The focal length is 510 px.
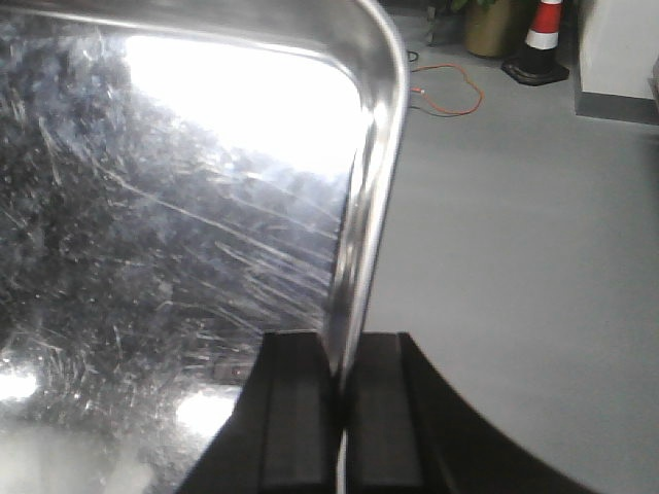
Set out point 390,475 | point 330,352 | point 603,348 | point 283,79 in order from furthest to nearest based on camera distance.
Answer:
point 603,348, point 283,79, point 330,352, point 390,475

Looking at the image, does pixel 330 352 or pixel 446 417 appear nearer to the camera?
pixel 446 417

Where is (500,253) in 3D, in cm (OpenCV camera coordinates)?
(51.4, 7.0, 151.1)

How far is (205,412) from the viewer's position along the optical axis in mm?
161

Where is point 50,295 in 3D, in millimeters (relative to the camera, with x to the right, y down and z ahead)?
(-92, 22, 171)

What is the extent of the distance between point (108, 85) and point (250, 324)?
0.095m

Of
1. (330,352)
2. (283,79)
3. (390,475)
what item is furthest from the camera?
(283,79)

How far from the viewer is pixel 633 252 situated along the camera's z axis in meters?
1.577

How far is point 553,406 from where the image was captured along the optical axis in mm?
1013

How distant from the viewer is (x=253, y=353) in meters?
0.171

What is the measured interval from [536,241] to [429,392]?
1.527 meters

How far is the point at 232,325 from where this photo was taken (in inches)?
6.24

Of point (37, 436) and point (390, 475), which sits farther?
point (37, 436)

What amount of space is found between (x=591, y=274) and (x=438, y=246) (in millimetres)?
488

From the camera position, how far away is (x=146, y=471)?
166 millimetres

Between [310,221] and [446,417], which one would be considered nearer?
[446,417]

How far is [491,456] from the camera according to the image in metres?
0.071

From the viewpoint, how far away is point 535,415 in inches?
39.78

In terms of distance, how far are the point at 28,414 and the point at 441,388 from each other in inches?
5.98

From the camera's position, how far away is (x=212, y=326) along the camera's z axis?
157 millimetres

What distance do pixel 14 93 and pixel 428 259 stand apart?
154.1 cm

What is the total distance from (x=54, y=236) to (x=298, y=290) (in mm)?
88

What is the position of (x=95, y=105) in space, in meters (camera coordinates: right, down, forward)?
(-0.079, -0.042, 0.173)
